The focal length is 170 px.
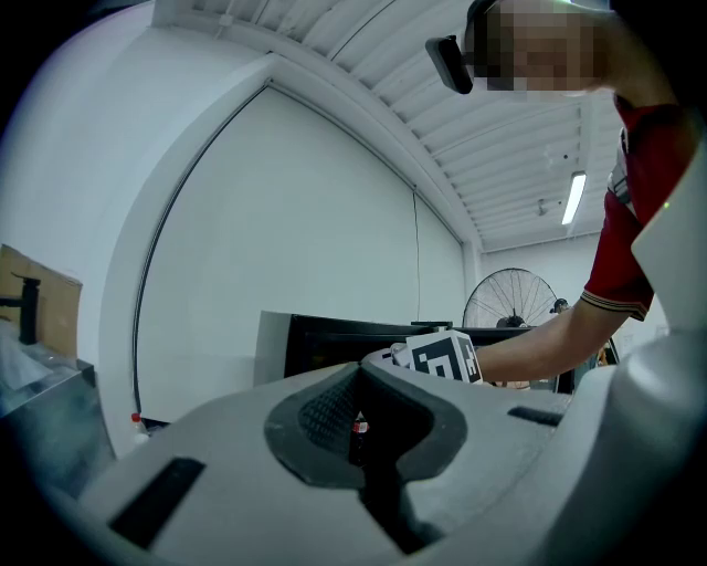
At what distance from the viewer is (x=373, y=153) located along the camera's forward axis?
1.379 metres

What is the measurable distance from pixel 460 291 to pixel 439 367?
284.2 centimetres

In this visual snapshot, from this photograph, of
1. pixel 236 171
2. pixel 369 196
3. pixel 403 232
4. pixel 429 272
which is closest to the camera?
pixel 236 171

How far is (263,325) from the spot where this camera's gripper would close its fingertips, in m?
0.396

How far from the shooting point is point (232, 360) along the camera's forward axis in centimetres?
57.8

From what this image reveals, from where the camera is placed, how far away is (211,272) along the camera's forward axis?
57.0 cm

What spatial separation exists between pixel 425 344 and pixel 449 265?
8.012 ft

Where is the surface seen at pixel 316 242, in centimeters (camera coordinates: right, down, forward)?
(-21.4, -22.0, 90.7)

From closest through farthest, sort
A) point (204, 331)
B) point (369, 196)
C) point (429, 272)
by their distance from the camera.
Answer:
point (204, 331), point (369, 196), point (429, 272)

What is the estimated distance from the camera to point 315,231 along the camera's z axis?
0.910 meters

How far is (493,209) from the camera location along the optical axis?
2.252 meters

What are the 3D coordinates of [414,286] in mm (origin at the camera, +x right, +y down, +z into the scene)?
(565, 47, 1516)

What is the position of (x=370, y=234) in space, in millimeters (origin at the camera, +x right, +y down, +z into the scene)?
(118, -349, 1204)

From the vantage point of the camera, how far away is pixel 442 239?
2183 millimetres

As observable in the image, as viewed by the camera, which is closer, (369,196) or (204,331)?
(204,331)

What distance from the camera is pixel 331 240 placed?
3.205 feet

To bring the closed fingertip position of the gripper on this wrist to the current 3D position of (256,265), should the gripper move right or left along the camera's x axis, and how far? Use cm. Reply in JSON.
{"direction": "left", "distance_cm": 45.3}

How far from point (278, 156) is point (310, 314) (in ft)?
3.061

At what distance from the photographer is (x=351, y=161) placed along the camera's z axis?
3.861 ft

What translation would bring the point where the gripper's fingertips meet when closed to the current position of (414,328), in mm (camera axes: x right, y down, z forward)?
(134, 58, 263)

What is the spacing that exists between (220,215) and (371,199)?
1061 mm

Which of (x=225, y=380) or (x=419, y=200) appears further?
(x=419, y=200)

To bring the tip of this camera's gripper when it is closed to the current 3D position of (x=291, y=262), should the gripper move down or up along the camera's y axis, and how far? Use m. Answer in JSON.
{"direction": "up", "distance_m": 0.151}

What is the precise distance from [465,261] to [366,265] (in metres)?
2.617

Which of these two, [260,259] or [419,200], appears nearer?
[260,259]

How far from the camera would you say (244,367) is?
1.985 feet

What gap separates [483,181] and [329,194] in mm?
2310
